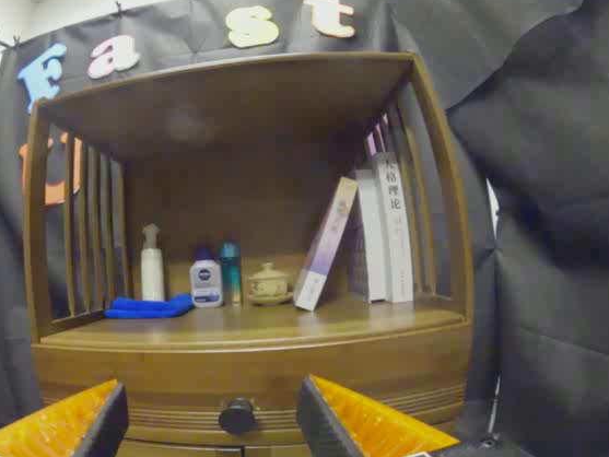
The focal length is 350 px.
Question: Identify the one closer to the camera: the drawer seen at [185, 387] or the small white bottle seen at [206, 278].
Answer: The drawer

Question: Is the separation between the book seen at [326, 246] and the camera under 240mm? True or false?
Answer: False

Question: Does the surface at [366, 153] lie farther from the camera than the wooden cabinet seen at [248, 361]? True or false?
Answer: True

Question: Distance from camera: which is greater, the surface at [498, 304] or the little lidded ceramic pot seen at [268, 283]?
Answer: The surface at [498, 304]

Question: What distance separates the white spray bottle seen at [153, 264] from the camera (mm)?
Answer: 638mm

Question: Depth order question: does the folded blue cloth seen at [148, 306] come after the surface at [458, 209] going away from the camera? True or false?
Answer: True

